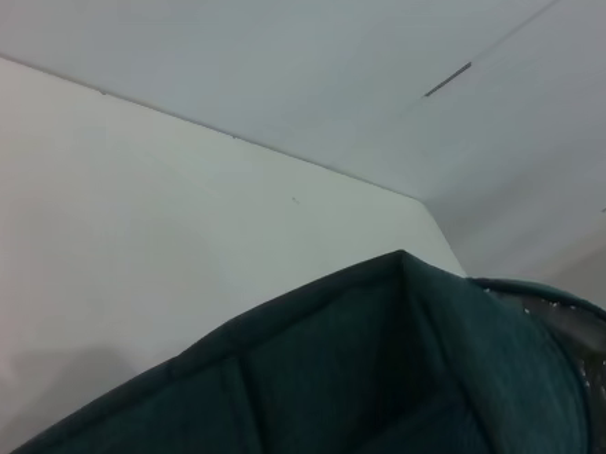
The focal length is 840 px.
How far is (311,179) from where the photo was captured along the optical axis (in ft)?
2.18

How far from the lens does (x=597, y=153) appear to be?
1035 mm

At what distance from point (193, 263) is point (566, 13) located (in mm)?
378

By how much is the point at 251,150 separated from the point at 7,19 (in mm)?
235

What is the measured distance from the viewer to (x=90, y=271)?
1.232 feet

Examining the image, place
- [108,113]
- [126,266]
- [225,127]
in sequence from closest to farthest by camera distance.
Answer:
[126,266] → [108,113] → [225,127]

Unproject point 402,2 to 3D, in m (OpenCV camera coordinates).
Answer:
(0.063, -0.143, 0.529)

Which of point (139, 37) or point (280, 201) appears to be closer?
point (139, 37)

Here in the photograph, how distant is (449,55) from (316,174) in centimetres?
14.1

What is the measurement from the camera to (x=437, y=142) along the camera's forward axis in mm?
766

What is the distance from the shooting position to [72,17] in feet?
1.33

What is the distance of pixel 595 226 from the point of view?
1446mm

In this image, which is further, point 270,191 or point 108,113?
point 270,191

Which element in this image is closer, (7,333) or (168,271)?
(7,333)

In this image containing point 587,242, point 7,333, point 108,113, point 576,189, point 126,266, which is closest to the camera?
point 7,333

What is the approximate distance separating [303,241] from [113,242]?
8.10 inches

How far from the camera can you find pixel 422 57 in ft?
1.99

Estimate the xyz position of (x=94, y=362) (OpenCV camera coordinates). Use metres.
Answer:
(-0.085, 0.056, 0.345)

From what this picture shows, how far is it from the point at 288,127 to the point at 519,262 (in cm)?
90.6

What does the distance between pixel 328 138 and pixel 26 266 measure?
348 mm

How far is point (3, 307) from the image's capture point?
1.054ft

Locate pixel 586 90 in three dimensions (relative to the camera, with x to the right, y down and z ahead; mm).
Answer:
(276, -134, 823)

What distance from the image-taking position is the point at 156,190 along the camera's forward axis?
0.46 meters
